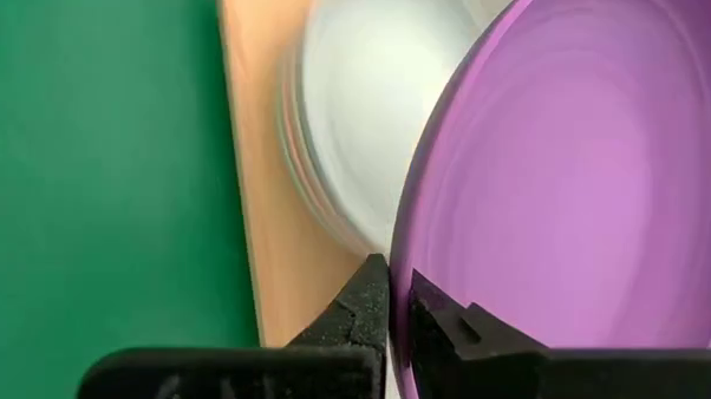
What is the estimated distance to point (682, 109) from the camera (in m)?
0.162

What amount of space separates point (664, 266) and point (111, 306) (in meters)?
0.294

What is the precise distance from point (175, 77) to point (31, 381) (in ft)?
0.653

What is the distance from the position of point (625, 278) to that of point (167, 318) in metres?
0.254

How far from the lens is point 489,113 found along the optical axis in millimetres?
120

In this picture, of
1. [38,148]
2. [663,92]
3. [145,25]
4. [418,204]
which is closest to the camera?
[418,204]

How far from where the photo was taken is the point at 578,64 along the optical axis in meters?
0.134

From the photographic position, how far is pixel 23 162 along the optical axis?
0.208 meters

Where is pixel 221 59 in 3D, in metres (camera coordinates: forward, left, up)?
(0.278, 0.099, 0.103)

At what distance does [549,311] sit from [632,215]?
59 millimetres

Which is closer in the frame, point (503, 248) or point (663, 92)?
point (503, 248)

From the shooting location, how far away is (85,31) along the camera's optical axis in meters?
0.232

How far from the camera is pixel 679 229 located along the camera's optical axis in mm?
173

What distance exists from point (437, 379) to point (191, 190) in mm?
231

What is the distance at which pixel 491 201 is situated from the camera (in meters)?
0.130

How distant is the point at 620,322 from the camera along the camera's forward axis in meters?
0.169

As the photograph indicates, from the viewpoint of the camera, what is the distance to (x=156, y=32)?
0.835 ft

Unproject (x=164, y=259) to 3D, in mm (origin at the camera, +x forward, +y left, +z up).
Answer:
(243, 124, -39)

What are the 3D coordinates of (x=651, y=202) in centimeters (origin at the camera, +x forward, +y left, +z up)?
(16.9, -13.0, -0.1)

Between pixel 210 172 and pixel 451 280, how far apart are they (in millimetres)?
199

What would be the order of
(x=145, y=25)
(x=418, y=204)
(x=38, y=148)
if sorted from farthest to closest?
1. (x=145, y=25)
2. (x=38, y=148)
3. (x=418, y=204)

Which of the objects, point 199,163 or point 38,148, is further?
point 199,163
